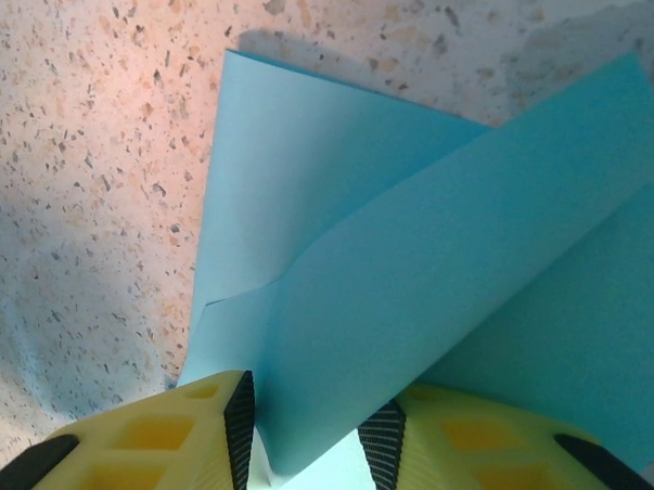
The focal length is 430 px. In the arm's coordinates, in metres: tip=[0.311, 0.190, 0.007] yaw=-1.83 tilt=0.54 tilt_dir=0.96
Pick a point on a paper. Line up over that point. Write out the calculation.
Paper: at (415, 295)
Spot straight below the gripper: (314, 391)
Gap right in the image ≈ 0.022 m
Gap up in the image ≈ 0.030 m
Image right, in the arm's axes = (cos(yaw), sin(yaw)) = (cos(-1.83), sin(-1.83)) = (-0.256, -0.967)
Image up, in the arm's axes = (-sin(yaw), cos(yaw)) = (0.967, -0.256)
Move = gap right × image right + gap up × image up = 0.022 × (-0.256, -0.967) + 0.030 × (0.967, -0.256) = (0.023, -0.029) m
Goal = tip + move = (0.311, 0.190) + (0.023, -0.029) = (0.334, 0.161) m
Distance to move = √(0.023² + (-0.029)²) = 0.037 m
Lined up already (within 0.02 m)? 0.037 ≥ 0.02, so no
